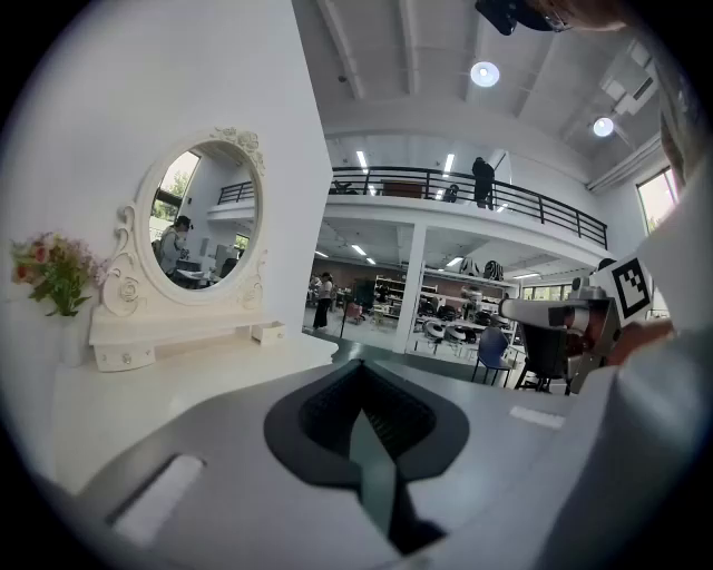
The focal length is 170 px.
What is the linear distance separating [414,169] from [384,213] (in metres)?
1.179

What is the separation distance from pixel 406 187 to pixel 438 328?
2754 millimetres

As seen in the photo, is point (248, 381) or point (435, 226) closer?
point (248, 381)

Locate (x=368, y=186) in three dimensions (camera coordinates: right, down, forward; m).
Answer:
(0.186, -1.935, 3.180)

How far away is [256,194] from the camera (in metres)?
0.644

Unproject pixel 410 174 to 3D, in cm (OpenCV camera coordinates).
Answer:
(107.4, -222.5, 308.5)

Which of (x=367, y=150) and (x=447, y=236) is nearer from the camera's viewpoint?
(x=447, y=236)

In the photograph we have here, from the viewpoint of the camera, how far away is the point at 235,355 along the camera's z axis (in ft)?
1.575

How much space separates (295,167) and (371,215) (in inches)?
89.23

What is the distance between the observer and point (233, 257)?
62.2 centimetres

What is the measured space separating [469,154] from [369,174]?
9.580 feet

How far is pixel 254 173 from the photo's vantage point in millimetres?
585

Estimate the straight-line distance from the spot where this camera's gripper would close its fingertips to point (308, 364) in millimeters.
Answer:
565

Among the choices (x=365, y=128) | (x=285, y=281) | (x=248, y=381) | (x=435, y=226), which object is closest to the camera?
(x=248, y=381)

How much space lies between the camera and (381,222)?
306.8cm

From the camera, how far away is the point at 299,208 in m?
1.004

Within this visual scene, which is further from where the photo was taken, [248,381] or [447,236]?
[447,236]

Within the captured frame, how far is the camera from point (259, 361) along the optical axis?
1.640ft

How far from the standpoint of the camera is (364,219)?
10.057 feet

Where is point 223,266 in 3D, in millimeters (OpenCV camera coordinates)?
(-560, -57, 581)

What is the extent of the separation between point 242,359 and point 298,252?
0.770 metres

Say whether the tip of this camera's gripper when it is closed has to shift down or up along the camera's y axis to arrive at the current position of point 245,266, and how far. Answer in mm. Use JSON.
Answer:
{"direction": "up", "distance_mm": 114}

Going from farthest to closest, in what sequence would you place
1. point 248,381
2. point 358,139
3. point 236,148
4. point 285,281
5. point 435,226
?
1. point 358,139
2. point 435,226
3. point 285,281
4. point 236,148
5. point 248,381

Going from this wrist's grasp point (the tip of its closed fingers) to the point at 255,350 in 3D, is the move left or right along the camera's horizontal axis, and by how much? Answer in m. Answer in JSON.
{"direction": "left", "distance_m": 0.406}

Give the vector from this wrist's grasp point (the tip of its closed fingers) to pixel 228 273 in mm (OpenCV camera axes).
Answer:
(-562, -83, 499)

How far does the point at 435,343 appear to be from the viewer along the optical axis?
107.02 inches

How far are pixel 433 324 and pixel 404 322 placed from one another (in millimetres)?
576
